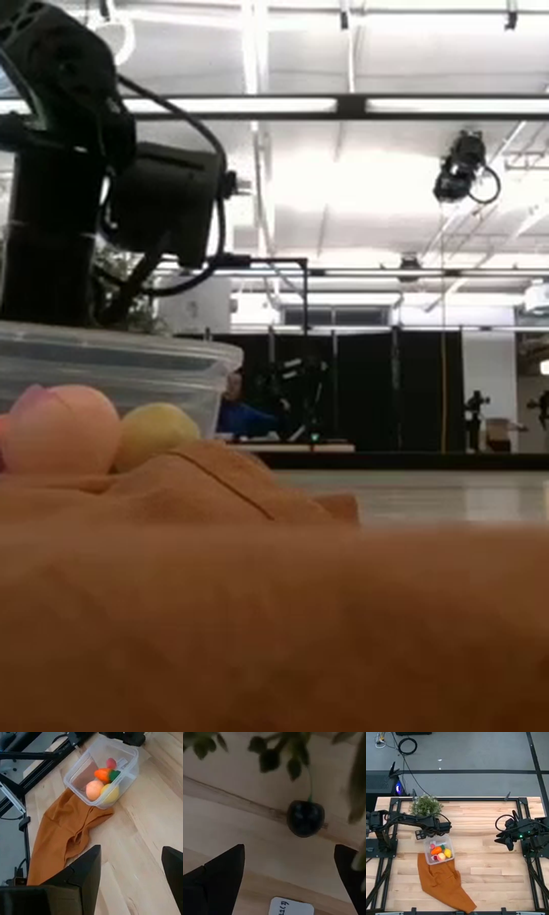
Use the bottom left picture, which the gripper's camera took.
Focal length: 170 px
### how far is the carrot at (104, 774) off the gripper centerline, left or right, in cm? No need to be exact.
3 centimetres left

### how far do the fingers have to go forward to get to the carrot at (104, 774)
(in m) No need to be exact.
0.36 metres

